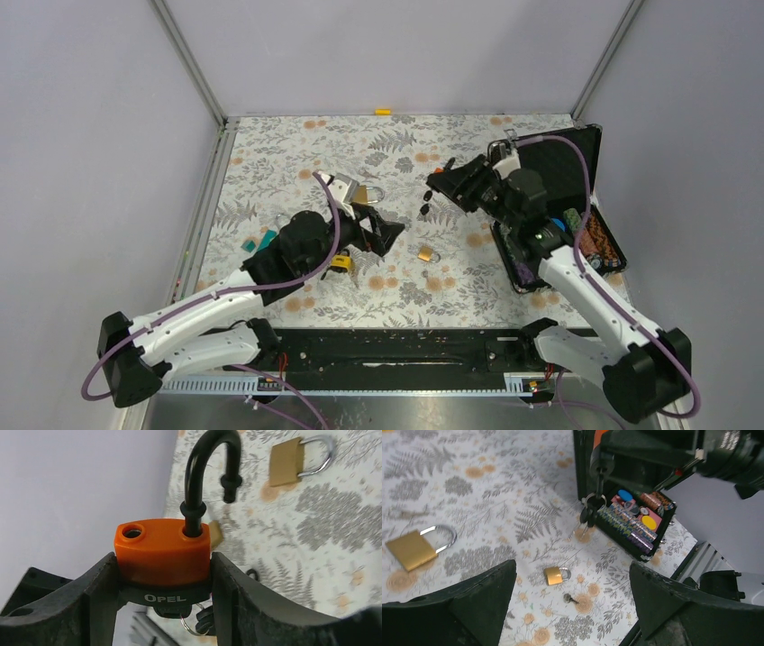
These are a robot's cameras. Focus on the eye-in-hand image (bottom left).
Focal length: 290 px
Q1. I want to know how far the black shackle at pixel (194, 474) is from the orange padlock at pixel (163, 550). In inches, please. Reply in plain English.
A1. Roughly 1.5 in in a straight line.

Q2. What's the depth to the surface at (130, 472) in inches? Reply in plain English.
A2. About 32.7 in from the camera.

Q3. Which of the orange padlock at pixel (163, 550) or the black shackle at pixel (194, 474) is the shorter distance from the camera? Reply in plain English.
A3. The black shackle is nearer the lens.

